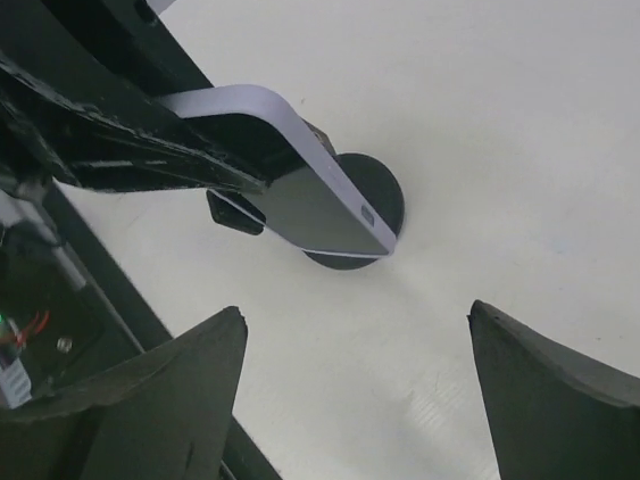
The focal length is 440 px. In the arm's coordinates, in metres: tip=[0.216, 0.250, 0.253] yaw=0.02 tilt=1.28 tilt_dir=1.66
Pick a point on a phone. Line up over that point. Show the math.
Phone: at (310, 205)
Spot straight below the gripper: (424, 390)
Error right in the picture: about -0.034 m
Error up in the picture: about 0.067 m
Picture right, in the arm's axes = (cos(yaw), sin(yaw)) = (cos(0.02), sin(0.02)) = (1.000, 0.020)
Picture up, in the arm's axes = (-sin(yaw), cos(yaw)) = (-0.020, 1.000)
Move = error right * picture right + error up * picture up = -0.034 * (1.000, 0.020) + 0.067 * (-0.020, 1.000) = (-0.035, 0.066) m
Target = tip + move = (0.216, 0.250) + (-0.035, 0.066) = (0.181, 0.316) m
Length of the move = sqrt((-0.035)^2 + 0.066^2) = 0.075 m
Lined up before the move (within 0.02 m)? 0.075 >= 0.02, so no
